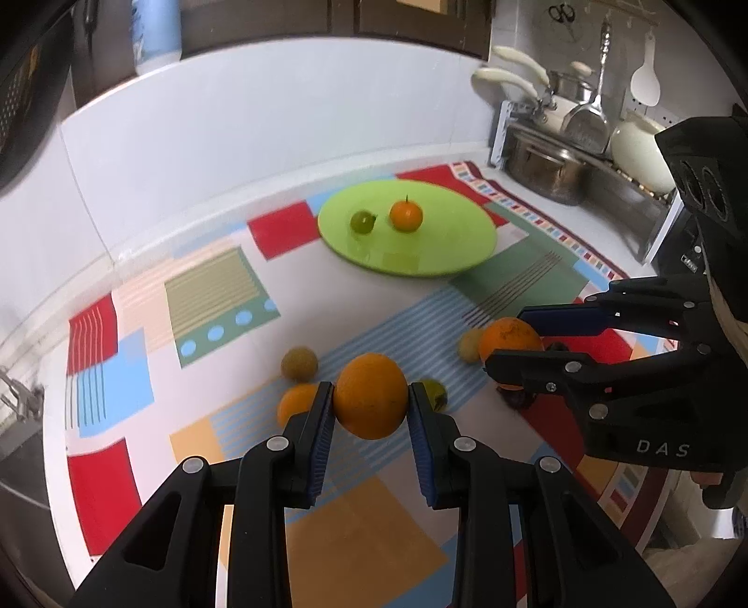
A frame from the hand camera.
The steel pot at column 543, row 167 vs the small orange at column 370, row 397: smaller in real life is the small orange.
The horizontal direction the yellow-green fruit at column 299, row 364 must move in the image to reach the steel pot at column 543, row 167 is right.
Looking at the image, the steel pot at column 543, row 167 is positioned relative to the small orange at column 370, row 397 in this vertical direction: up.
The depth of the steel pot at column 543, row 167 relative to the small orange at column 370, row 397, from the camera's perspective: farther.
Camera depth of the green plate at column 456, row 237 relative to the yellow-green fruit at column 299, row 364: farther.
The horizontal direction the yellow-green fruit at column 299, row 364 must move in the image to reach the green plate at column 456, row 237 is right.
